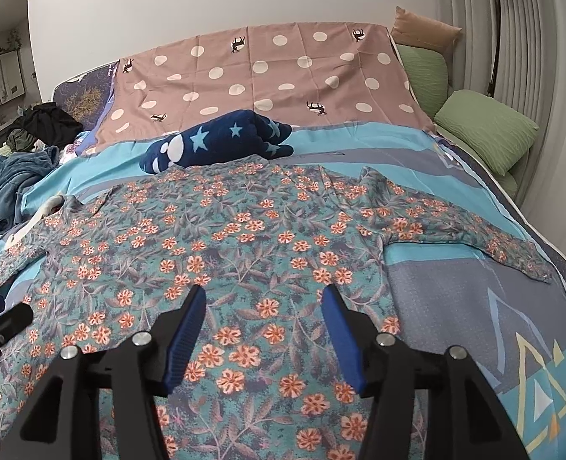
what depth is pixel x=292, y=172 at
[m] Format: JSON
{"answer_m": 0.404}
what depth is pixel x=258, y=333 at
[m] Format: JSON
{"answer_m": 0.198}
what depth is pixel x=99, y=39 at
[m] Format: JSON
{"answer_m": 0.898}
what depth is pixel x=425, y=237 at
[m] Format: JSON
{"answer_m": 0.272}
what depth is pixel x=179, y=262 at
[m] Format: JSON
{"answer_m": 0.256}
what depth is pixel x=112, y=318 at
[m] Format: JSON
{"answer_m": 0.198}
